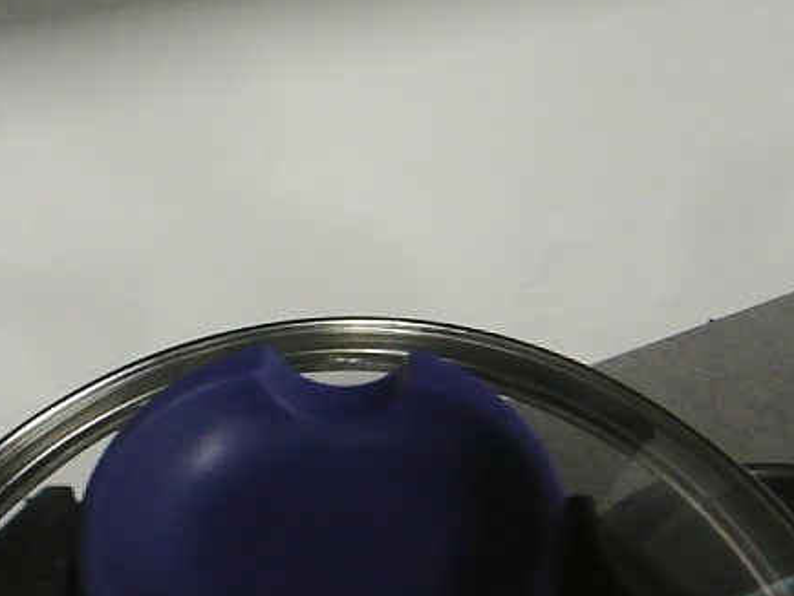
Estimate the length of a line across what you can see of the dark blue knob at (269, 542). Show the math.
True size: about 5.5 cm
Edges: (85, 536), (555, 553)
Size in the image = sqrt((555 - 85)^2 + (553 - 536)^2) = 470 px
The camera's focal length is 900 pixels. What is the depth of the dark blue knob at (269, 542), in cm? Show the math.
Depth = focal length * true size / size in the image = 900 * 5.5 / 470 = 10.5 cm
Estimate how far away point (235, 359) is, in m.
0.132
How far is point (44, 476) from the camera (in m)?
0.185
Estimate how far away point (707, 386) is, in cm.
54.8
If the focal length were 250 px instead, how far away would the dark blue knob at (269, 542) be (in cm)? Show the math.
Depth = focal length * true size / size in the image = 250 * 5.5 / 470 = 2.9 cm
